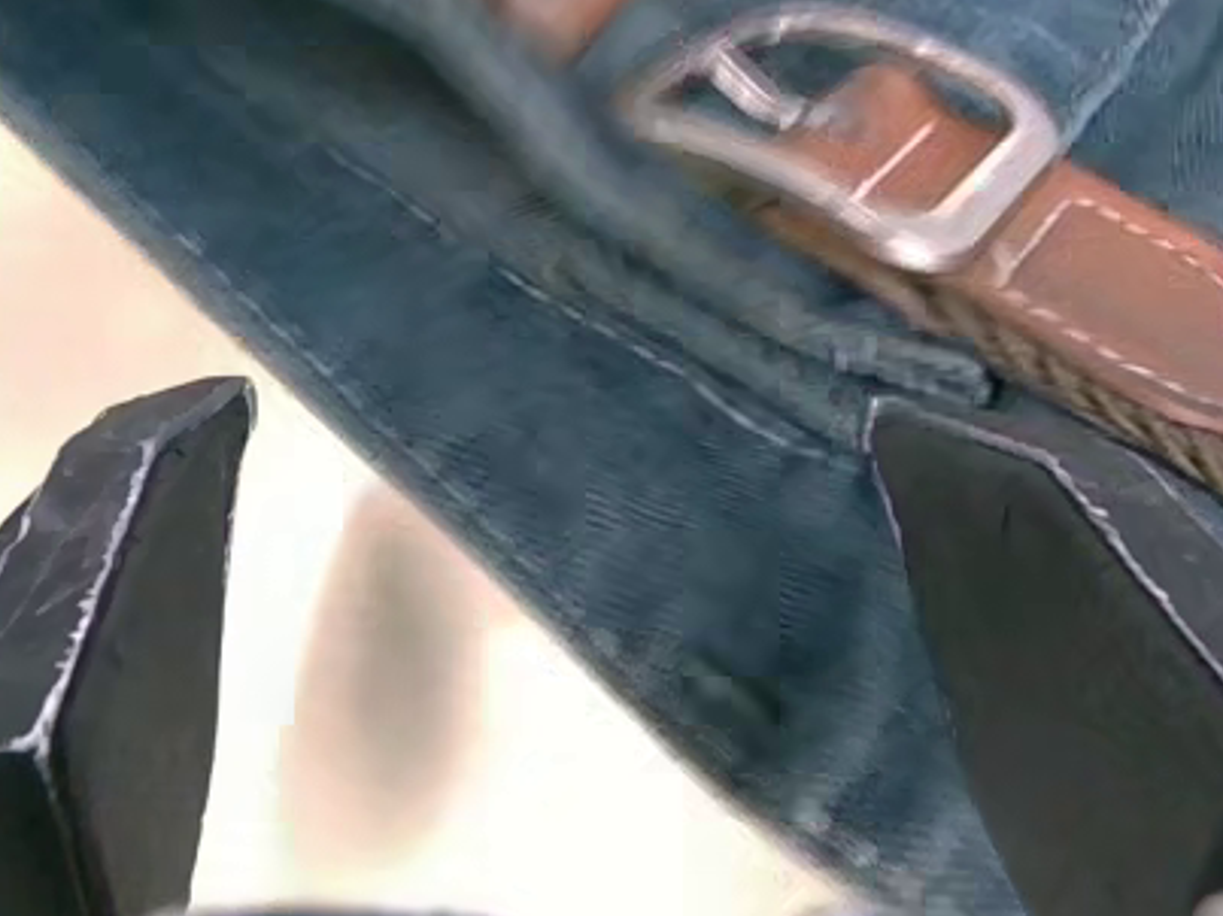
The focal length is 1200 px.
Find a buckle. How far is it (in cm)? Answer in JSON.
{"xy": [930, 241], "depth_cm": 11.9}
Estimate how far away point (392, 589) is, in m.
0.131
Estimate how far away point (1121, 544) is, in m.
0.070
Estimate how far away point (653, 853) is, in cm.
11.8
